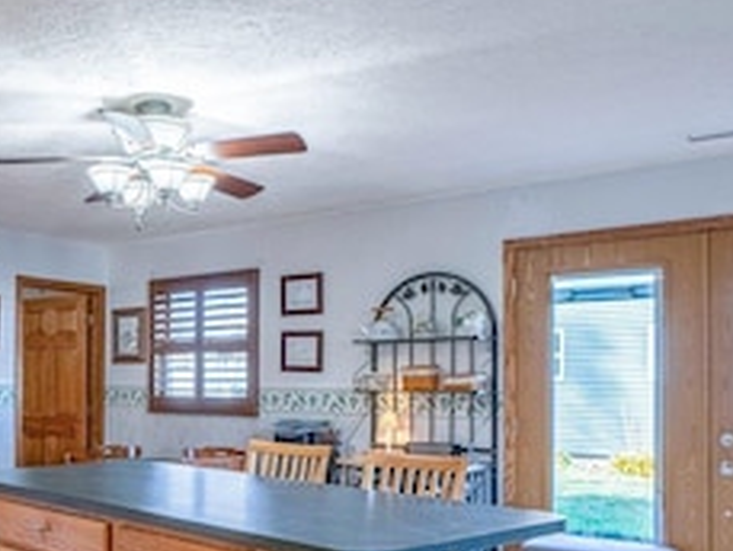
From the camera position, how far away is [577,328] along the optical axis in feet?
17.8

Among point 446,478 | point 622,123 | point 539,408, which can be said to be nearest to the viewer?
point 446,478

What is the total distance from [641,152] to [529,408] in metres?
1.49

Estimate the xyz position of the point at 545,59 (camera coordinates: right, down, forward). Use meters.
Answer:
(0.57, -0.73, 3.50)

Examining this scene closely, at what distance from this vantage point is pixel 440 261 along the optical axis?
5.80 m

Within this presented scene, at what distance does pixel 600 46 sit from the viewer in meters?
3.42

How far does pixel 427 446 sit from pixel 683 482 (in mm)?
1315

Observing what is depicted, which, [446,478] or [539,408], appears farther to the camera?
[539,408]

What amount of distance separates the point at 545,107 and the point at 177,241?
3.52 metres

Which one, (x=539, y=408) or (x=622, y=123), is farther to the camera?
(x=539, y=408)

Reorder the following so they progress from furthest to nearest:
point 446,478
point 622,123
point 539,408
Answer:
1. point 539,408
2. point 622,123
3. point 446,478

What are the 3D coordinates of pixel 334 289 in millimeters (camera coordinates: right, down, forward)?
(-261, 116, 6139)

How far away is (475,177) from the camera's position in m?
5.34

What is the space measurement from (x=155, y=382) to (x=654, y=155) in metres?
3.77

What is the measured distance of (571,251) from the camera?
5.45 meters

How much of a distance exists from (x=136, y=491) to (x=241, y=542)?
0.78m

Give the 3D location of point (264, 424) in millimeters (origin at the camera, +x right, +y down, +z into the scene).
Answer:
(-751, 1077, 6298)

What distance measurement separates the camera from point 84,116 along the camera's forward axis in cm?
373

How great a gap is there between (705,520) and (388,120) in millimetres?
2681

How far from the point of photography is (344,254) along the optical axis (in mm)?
6128

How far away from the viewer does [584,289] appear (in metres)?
5.43

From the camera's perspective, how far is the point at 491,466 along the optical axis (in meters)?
5.46
